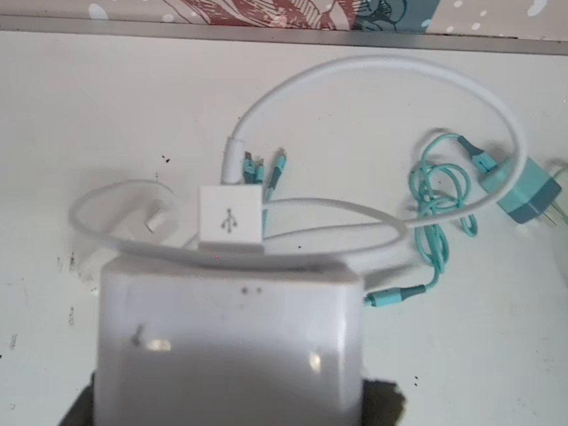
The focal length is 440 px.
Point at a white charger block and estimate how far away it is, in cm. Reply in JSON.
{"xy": [230, 353], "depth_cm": 7.6}
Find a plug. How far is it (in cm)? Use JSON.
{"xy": [537, 188], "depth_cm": 36.6}
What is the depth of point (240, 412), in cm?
7.6
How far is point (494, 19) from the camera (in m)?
0.497
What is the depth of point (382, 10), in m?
0.483
